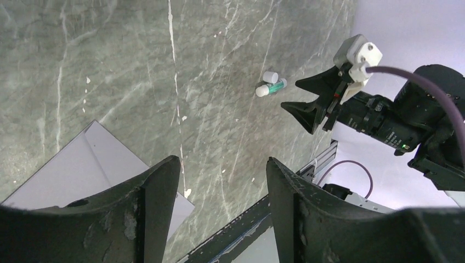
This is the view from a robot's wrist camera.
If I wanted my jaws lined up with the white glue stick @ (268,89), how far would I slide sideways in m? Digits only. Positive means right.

0.070

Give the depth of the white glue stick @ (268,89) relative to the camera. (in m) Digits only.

0.427

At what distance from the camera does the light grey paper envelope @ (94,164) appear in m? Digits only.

0.259

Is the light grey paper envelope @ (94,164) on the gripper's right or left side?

left

